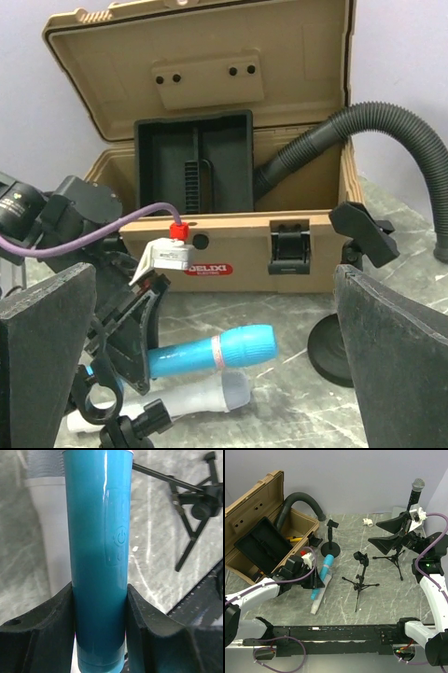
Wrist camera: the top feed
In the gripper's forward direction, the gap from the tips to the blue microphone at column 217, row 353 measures ninety-six millimetres.
